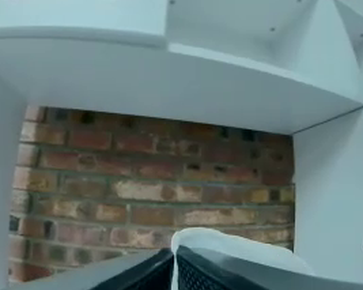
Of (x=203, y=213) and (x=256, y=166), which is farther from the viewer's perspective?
(x=256, y=166)

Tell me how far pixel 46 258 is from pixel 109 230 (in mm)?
175

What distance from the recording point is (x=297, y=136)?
52.4 centimetres

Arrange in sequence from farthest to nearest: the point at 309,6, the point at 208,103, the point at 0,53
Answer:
the point at 309,6
the point at 208,103
the point at 0,53

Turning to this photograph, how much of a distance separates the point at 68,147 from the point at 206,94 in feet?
1.17

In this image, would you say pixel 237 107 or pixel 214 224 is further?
pixel 214 224

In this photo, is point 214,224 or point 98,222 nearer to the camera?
point 98,222

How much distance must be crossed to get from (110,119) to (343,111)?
1.746 feet

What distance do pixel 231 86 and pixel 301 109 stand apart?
0.18 meters

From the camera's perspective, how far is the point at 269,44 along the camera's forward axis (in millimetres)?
599

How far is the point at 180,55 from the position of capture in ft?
0.81

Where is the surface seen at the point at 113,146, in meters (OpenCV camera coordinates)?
(-0.169, 0.003, 0.493)

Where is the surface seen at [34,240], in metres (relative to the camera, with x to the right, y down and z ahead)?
(-0.353, 0.234, 0.401)

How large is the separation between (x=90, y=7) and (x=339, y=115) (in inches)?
19.46

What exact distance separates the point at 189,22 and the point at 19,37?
0.47m

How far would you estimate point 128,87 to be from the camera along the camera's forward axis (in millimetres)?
330

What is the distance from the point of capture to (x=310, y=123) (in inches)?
17.71

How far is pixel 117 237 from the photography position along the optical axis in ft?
1.49

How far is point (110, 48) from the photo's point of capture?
231mm

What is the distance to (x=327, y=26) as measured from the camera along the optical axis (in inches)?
15.93

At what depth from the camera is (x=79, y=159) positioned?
18.37 inches

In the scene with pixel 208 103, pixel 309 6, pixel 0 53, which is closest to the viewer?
pixel 0 53

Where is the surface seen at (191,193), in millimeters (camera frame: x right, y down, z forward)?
(25, 125, 516)
